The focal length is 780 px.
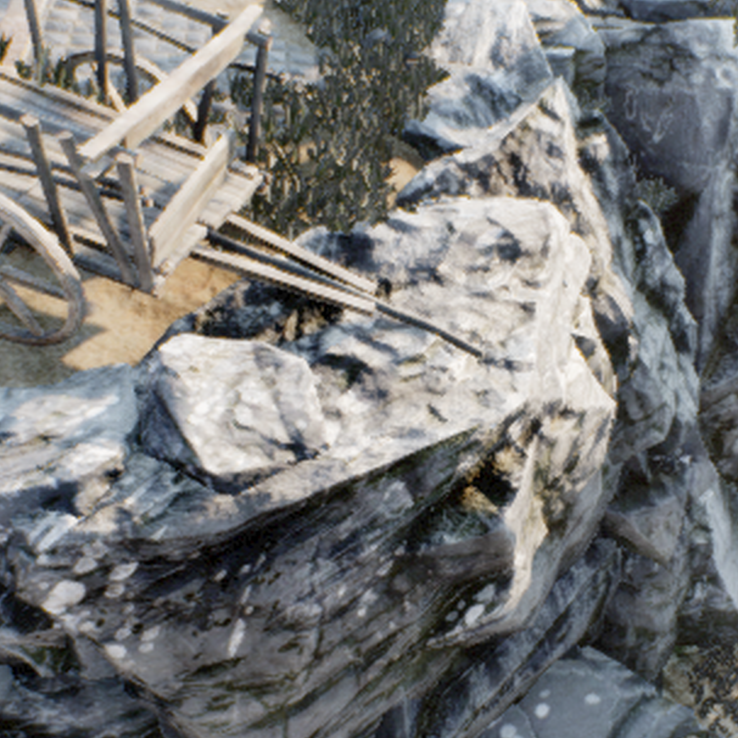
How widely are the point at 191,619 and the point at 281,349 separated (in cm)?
173

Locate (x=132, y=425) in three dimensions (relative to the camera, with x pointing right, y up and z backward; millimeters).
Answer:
(-1307, -343, -4738)

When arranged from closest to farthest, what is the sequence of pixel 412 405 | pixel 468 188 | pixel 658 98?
pixel 412 405
pixel 468 188
pixel 658 98

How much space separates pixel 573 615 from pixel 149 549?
6.16 m

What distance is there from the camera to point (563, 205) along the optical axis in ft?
22.9

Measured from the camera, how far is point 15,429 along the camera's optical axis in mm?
4787

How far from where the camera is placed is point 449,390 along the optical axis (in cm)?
501

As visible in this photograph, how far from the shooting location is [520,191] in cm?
685

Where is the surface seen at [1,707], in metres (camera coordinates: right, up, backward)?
(-2.22, -2.11, -5.09)

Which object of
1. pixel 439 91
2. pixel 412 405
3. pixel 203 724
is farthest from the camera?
pixel 439 91

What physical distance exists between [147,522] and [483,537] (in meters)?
2.09

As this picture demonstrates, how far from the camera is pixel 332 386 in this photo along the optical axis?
5.02m

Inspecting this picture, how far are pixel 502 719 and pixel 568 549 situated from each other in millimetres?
2803

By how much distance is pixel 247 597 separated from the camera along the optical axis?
15.4ft

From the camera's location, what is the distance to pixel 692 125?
9.16 m

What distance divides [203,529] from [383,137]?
4489 millimetres

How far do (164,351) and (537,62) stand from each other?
5792 millimetres

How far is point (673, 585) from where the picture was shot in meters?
9.85

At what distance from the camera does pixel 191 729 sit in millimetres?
5475

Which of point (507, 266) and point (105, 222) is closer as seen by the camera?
point (105, 222)

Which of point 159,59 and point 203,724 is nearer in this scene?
point 203,724

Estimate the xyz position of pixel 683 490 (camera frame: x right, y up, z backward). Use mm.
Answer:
(3701, -1434, -8593)

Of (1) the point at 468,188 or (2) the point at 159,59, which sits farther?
(2) the point at 159,59
